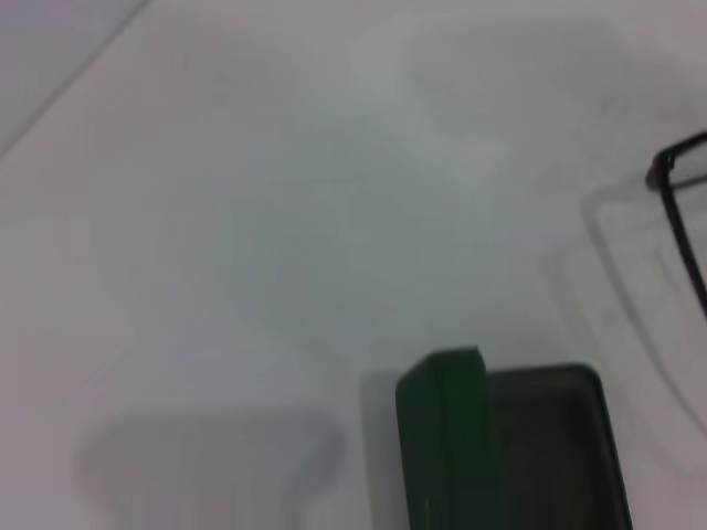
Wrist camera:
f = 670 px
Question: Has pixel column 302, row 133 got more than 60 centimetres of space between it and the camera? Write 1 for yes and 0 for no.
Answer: 0

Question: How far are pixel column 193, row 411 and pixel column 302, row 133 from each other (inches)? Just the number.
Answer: 5.7

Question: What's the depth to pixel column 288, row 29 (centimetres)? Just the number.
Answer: 35.7

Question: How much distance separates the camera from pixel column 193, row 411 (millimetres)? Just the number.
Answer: 298

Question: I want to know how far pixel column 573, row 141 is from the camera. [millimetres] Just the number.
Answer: 317

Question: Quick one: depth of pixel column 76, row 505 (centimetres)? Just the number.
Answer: 29.2

